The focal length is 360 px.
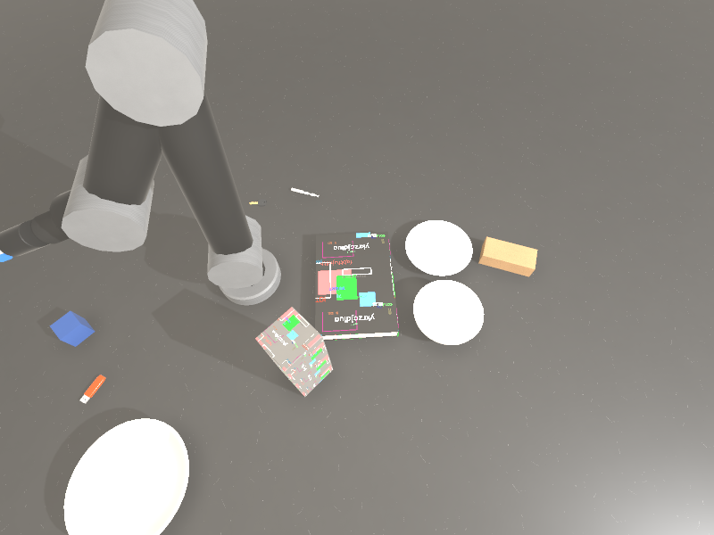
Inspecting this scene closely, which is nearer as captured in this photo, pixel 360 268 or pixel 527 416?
pixel 527 416

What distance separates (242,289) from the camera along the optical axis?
2.490ft

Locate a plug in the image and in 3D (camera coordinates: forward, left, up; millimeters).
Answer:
(93, 389), at (691, 501, -232)

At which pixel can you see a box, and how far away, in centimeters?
[297, 350], 52.9 centimeters

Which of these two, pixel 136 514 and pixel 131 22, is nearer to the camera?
pixel 131 22

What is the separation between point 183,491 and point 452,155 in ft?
3.084

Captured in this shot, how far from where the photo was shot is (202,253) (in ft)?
2.782

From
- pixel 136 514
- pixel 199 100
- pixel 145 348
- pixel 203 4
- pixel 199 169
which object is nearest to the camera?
pixel 199 100

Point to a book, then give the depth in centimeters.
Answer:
(354, 287), 76.1 centimeters

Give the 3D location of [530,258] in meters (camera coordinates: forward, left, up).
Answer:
(0.779, -0.372, 0.020)

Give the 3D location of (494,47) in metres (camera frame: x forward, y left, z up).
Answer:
(1.235, -0.468, 0.747)

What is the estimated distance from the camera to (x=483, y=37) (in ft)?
4.156

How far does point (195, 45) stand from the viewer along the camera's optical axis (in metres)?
0.370

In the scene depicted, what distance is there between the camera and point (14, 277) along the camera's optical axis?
0.829m

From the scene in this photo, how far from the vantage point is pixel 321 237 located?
32.57 inches

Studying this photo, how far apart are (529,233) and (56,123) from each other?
1.379 metres

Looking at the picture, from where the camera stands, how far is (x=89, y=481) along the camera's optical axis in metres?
0.599

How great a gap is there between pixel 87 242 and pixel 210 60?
38.87 inches

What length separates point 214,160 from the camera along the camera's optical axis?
0.486 m

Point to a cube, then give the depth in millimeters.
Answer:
[72, 328], 716 millimeters

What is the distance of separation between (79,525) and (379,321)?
1.894 feet
